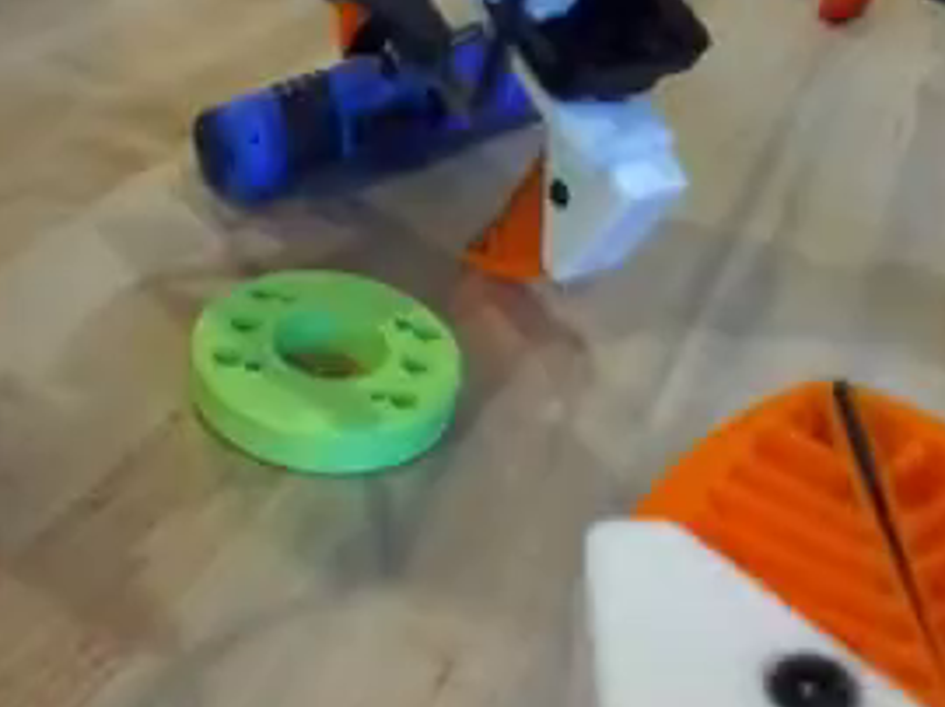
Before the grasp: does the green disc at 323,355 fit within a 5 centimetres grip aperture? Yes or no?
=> no
